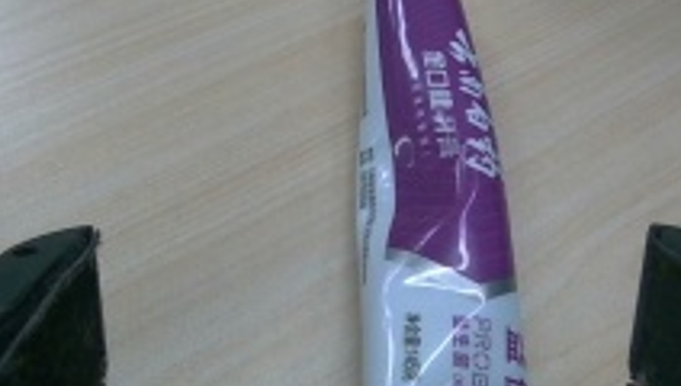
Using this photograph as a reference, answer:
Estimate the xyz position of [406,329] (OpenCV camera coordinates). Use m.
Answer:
(0.013, 0.028, 0.142)

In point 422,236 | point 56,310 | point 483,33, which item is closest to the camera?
point 56,310

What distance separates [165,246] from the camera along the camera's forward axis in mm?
178

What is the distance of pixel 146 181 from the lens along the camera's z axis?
192 millimetres

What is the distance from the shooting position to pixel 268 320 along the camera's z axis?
16.7cm

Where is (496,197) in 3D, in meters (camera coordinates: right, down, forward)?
(0.036, 0.001, 0.165)

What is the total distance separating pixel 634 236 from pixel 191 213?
119 mm

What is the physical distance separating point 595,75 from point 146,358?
0.167m

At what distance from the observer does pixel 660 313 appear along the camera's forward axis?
0.296ft

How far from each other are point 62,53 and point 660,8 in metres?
0.211

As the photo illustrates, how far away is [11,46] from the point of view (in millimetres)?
226

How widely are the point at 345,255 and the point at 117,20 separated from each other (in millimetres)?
122

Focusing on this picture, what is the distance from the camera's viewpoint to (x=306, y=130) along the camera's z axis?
208 millimetres

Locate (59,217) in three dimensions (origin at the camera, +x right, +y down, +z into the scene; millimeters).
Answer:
(-75, 6, 183)

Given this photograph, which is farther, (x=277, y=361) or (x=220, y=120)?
(x=220, y=120)

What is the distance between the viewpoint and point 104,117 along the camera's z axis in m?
0.207

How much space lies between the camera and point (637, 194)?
20.0 centimetres

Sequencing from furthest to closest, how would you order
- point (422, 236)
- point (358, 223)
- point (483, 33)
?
1. point (483, 33)
2. point (358, 223)
3. point (422, 236)

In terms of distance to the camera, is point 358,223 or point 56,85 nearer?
point 358,223

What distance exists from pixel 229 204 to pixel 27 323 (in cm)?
11.6

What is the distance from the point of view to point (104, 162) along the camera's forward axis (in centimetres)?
19.5

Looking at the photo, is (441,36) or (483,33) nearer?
(441,36)

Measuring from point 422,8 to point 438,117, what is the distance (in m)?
0.043
